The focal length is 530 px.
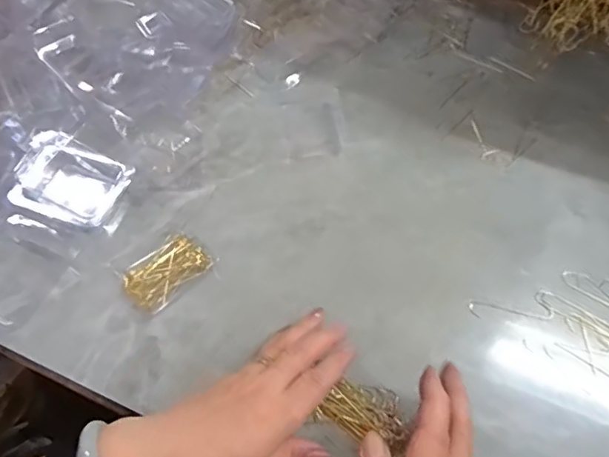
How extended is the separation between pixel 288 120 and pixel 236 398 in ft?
0.969

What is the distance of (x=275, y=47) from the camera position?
1.943ft

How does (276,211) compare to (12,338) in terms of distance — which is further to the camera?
(276,211)

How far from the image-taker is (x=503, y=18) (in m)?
0.647

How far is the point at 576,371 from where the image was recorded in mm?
431

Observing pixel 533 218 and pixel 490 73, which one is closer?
pixel 533 218

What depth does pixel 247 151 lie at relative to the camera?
1.707 feet

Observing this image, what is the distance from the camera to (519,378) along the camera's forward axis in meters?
0.422

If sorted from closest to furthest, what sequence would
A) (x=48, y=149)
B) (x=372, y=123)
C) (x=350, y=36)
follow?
1. (x=48, y=149)
2. (x=372, y=123)
3. (x=350, y=36)

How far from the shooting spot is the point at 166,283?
430 mm

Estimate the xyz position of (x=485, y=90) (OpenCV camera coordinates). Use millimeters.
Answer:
(190, -148, 582)

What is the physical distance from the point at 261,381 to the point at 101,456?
109 mm

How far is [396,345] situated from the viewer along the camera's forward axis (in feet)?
1.408

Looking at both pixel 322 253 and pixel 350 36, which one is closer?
pixel 322 253

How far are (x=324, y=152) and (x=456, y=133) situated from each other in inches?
5.38

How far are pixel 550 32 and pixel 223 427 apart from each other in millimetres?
461

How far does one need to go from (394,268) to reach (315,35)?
0.300 meters

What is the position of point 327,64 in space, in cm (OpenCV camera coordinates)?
(2.4, -18.3, 58.6)

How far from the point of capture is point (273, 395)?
1.163 ft

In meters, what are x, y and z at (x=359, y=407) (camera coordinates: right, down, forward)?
(0.038, 0.128, 0.398)

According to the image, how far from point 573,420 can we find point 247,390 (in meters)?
0.235

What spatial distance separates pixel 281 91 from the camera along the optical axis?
0.563 meters

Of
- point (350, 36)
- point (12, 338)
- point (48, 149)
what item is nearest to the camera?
point (12, 338)
